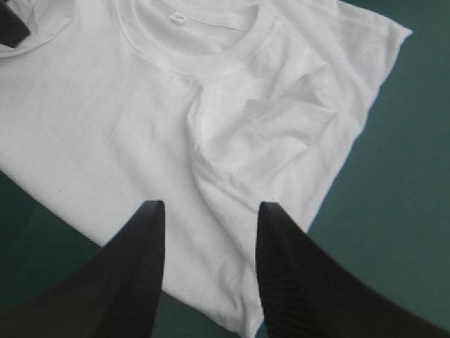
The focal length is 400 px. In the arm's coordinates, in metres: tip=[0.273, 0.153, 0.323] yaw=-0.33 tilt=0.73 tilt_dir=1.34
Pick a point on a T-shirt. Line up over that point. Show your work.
T-shirt: pixel (109, 112)
Where the gripper would land: (229, 262)
Gap right in the picture ≈ -0.117 m
Gap up in the picture ≈ 0.138 m
Picture right, in the arm's axes = (cos(yaw), sin(yaw)) = (cos(-0.33), sin(-0.33)) = (0.946, -0.324)
Picture up, in the arm's axes = (-sin(yaw), cos(yaw)) = (0.324, 0.946)
Move = gap right × picture right + gap up × picture up = -0.117 × (0.946, -0.324) + 0.138 × (0.324, 0.946) = (-0.066, 0.168) m
Goal = tip + move = (0.273, 0.153) + (-0.066, 0.168) = (0.207, 0.321) m
Length of the move = √((-0.066)² + 0.168²) = 0.180 m
Already lined up (within 0.02 m)? 0.180 ≥ 0.02, so no
